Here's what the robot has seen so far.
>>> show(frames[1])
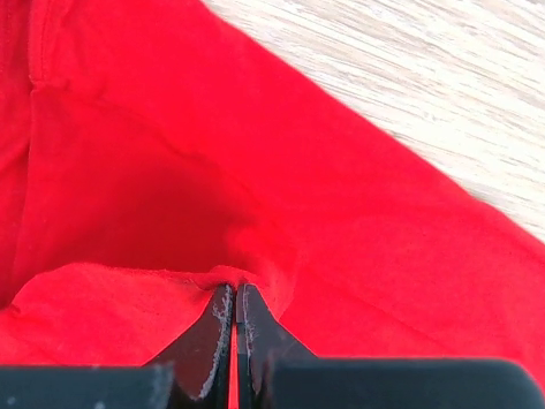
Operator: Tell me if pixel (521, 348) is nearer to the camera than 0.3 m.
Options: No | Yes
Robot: No
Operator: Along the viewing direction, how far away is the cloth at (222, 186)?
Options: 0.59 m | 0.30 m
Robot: 0.30 m
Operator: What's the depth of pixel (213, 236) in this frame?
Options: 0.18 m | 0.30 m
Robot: 0.30 m
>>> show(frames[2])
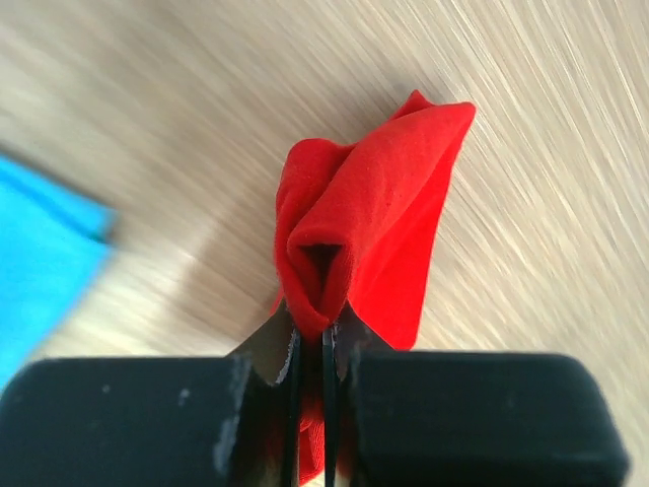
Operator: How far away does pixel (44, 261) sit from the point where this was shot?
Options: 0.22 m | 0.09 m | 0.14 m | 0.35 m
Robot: 0.22 m
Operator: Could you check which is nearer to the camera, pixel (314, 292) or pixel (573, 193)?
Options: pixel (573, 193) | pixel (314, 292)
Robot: pixel (314, 292)
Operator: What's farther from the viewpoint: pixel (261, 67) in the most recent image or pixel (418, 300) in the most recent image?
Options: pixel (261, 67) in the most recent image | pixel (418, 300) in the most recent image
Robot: pixel (418, 300) in the most recent image
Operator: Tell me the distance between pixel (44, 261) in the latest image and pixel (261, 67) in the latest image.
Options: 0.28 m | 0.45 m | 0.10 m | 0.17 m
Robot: 0.17 m
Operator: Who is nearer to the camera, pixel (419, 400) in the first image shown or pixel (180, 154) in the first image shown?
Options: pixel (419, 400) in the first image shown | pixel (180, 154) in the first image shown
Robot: pixel (419, 400) in the first image shown
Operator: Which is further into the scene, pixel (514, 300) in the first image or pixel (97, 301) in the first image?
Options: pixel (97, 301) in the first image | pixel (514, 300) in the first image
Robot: pixel (514, 300) in the first image
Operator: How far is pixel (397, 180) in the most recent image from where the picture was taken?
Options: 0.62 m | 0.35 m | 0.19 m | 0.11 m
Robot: 0.19 m
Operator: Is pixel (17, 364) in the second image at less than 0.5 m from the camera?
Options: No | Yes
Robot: Yes
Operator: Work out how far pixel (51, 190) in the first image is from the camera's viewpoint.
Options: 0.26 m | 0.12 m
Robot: 0.26 m
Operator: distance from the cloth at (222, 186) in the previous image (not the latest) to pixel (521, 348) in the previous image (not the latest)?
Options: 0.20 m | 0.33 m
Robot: 0.33 m
